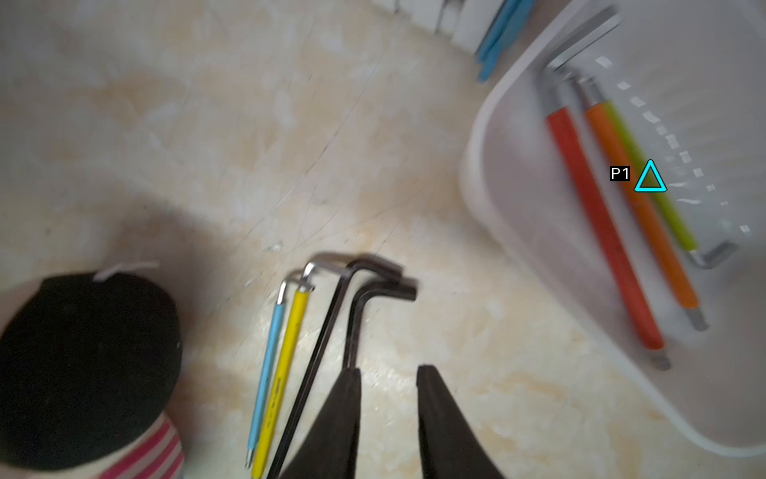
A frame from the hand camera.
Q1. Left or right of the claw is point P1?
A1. That's right.

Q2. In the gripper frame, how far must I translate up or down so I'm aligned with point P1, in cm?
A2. It's 3.6cm up.

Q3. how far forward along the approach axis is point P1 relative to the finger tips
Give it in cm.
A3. 13.7cm or so.

